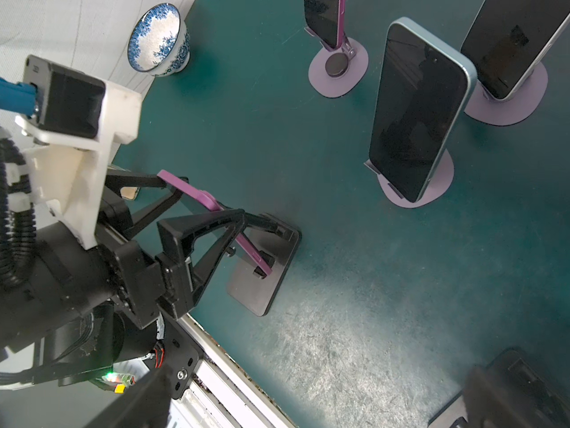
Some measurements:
Out of the surface at <392, 310> and the surface at <42, 325>, which one is the farther away? Tell me briefly.
=> The surface at <392, 310>, by depth.
Can you tell me whether the surface at <106, 47> or the surface at <351, 314> is closer to the camera? Tell me briefly.
=> I'd say the surface at <351, 314>.
the surface at <330, 46> or the surface at <67, 231> nearer to camera
Tell me briefly.
=> The surface at <67, 231>, I think.
